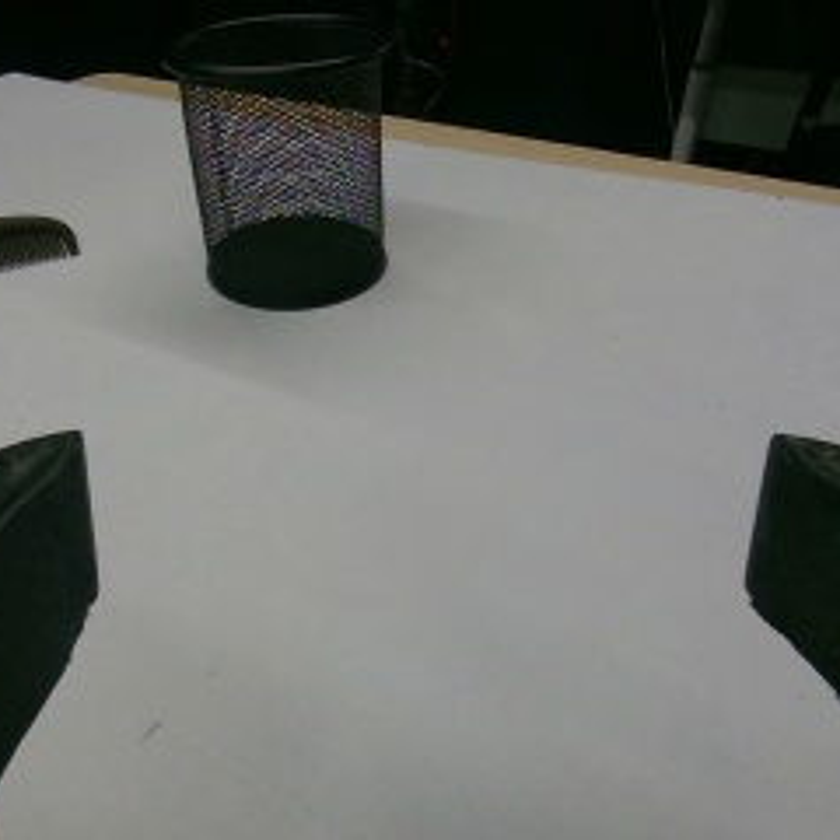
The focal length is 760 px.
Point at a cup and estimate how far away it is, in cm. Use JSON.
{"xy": [278, 75], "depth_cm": 26.2}
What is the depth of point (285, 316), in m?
0.323
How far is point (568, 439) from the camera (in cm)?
25.5
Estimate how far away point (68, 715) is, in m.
0.183
